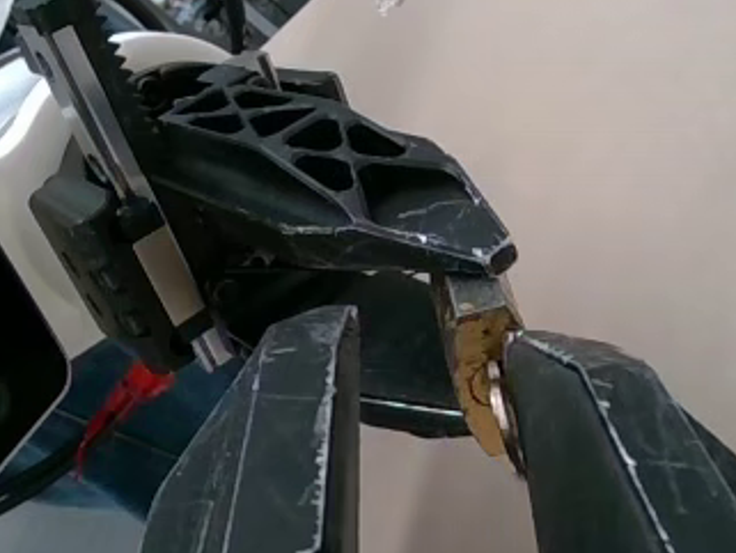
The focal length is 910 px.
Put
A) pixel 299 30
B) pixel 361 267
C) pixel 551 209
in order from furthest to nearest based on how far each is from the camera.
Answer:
pixel 299 30
pixel 551 209
pixel 361 267

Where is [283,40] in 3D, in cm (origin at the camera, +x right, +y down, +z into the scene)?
(-5.2, -14.2, 54.9)

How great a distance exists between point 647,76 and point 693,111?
0.029m

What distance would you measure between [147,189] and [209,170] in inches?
0.63

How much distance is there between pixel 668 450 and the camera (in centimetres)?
7.3

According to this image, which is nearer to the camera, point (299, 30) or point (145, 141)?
point (145, 141)

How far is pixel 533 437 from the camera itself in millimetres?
96

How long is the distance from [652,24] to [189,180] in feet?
0.603

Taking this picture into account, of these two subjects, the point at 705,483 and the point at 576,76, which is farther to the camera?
the point at 576,76

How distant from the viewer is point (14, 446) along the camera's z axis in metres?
0.177

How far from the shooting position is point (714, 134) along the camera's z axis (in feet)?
0.785

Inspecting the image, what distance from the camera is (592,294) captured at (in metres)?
0.236

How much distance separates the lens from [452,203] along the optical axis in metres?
0.139

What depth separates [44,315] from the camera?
192mm

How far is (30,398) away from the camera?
18.1 centimetres

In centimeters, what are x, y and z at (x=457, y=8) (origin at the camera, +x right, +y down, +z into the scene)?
(3.9, -11.9, 40.3)

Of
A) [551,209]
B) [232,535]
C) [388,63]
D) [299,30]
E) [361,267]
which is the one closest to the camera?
[232,535]

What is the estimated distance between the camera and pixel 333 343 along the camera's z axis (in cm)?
8.8

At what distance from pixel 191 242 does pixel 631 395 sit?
0.117 metres

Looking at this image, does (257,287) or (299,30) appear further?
(299,30)

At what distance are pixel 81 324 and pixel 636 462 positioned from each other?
153 mm

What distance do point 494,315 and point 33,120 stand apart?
11.2 centimetres

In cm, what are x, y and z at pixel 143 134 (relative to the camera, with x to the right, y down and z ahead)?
(-4.2, -2.7, 17.0)
